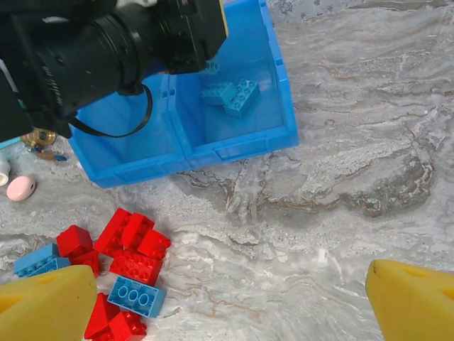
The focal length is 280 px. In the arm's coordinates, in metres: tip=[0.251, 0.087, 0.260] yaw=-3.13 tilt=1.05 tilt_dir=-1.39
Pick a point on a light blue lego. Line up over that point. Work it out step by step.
Light blue lego: pixel (131, 295)
Where the gripper would land: (297, 326)
Offset right in the picture: about -0.194 m
Offset up in the picture: about 0.039 m
Picture right, in the arm's axes = (cos(yaw), sin(yaw)) = (cos(-3.13), sin(-3.13)) = (-1.000, -0.012)
Picture up, in the arm's axes = (-sin(yaw), cos(yaw)) = (0.012, -1.000)
Move = offset right * picture right + offset up * picture up = -0.194 * (-1.000, -0.012) + 0.039 * (0.012, -1.000) = (0.194, -0.037) m
Target = tip + move = (0.251, 0.087) + (0.194, -0.037) = (0.445, 0.050) m
Length of the move = sqrt(0.194^2 + (-0.037)^2) = 0.197 m
Already lined up (within 0.02 m)? 0.197 >= 0.02, so no
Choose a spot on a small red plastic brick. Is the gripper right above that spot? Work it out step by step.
Small red plastic brick: pixel (74, 241)
Where the gripper would land: (297, 326)
Offset right in the picture: about -0.289 m
Offset up in the picture: about 0.111 m
Picture right, in the arm's axes = (cos(yaw), sin(yaw)) = (cos(-3.13), sin(-3.13)) = (-1.000, -0.012)
Picture up, in the arm's axes = (-sin(yaw), cos(yaw)) = (0.012, -1.000)
Move = offset right * picture right + offset up * picture up = -0.289 * (-1.000, -0.012) + 0.111 * (0.012, -1.000) = (0.290, -0.108) m
Target = tip + move = (0.251, 0.087) + (0.290, -0.108) = (0.541, -0.021) m
Length of the move = sqrt(0.290^2 + (-0.108)^2) = 0.309 m
Lined up (within 0.02 m)? 0.309 >= 0.02, so no
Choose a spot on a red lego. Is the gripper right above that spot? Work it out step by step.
Red lego: pixel (130, 264)
Where the gripper would land: (297, 326)
Offset right in the picture: about -0.201 m
Offset up in the picture: about 0.076 m
Picture right, in the arm's axes = (cos(yaw), sin(yaw)) = (cos(-3.13), sin(-3.13)) = (-1.000, -0.012)
Picture up, in the arm's axes = (-sin(yaw), cos(yaw)) = (0.012, -1.000)
Move = offset right * picture right + offset up * picture up = -0.201 * (-1.000, -0.012) + 0.076 * (0.012, -1.000) = (0.202, -0.074) m
Target = tip + move = (0.251, 0.087) + (0.202, -0.074) = (0.453, 0.013) m
Length of the move = sqrt(0.202^2 + (-0.074)^2) = 0.215 m
Lined up (within 0.02 m)? 0.215 >= 0.02, so no
